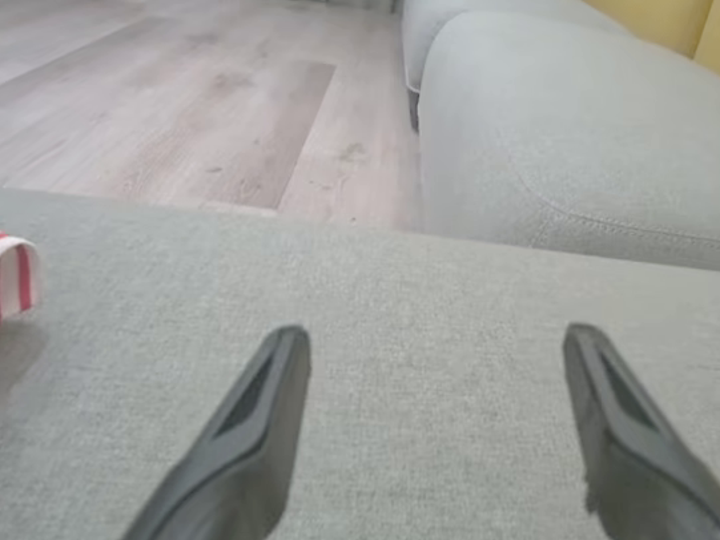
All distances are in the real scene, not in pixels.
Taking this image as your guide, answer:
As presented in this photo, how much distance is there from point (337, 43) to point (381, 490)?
2.552 metres

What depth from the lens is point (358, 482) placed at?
0.635 feet

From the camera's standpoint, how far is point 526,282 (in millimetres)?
326

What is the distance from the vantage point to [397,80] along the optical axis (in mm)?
2199

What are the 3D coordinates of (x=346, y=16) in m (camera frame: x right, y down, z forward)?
(-0.057, -1.188, 3.117)

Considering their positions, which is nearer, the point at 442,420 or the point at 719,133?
the point at 442,420

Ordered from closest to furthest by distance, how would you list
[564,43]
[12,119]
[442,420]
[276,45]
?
[442,420] → [564,43] → [12,119] → [276,45]

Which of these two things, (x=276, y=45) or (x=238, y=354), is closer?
(x=238, y=354)

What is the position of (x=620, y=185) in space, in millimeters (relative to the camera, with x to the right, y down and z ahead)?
(232, -76, 562)

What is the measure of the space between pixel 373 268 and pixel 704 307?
0.172m

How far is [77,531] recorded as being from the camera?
0.173 m

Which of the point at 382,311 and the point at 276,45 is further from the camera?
the point at 276,45

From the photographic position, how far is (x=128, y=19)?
2415 mm

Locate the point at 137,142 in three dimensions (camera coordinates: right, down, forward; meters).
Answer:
(-0.456, -0.262, 1.412)

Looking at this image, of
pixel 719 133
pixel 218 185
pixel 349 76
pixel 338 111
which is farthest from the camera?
pixel 349 76

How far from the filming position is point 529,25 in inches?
49.29

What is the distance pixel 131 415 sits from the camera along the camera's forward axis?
21.1 centimetres

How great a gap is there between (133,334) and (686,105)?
2.523 ft

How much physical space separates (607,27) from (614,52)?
20.26 inches

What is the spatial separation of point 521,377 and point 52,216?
0.798 feet

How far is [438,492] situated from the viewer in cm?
19.1

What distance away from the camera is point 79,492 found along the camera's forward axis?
0.183 meters

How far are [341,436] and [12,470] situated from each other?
3.65 inches
